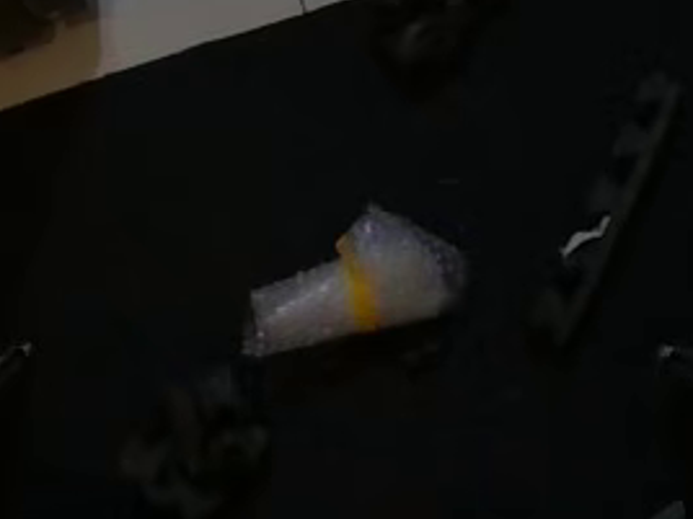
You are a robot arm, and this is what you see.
**Of the two, pixel 125,24 and pixel 415,318, which one is farther back?**
Pixel 125,24 is farther.

**In this photo, does pixel 334,135 lie less than 50 cm from the point the shot was taken from? Reply YES or NO.**
NO

**Of the two, pixel 492,81 and pixel 195,478, which is closest to the camera?**
Pixel 195,478.

**What's the distance to pixel 228,298 from the camera position, in cm?**
Roughly 66.1 cm from the viewpoint.

**How far is pixel 228,298 to pixel 334,135, in cm?**
Looks like 13.7 cm.

**Camera-to-pixel 47,282 range, in cm?**
It's roughly 69.6 cm from the lens.

